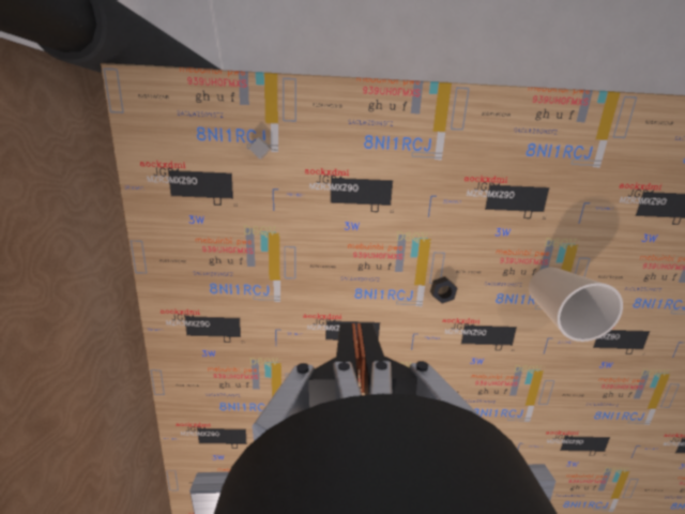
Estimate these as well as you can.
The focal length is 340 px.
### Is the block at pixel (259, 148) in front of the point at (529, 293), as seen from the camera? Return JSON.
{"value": true}

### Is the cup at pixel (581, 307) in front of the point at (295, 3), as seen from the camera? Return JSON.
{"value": true}

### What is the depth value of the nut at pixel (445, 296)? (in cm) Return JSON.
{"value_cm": 49.0}

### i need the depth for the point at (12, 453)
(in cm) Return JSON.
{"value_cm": 37.6}

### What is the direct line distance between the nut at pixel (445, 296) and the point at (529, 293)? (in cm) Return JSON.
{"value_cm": 12.8}

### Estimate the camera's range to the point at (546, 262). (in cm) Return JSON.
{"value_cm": 48.6}

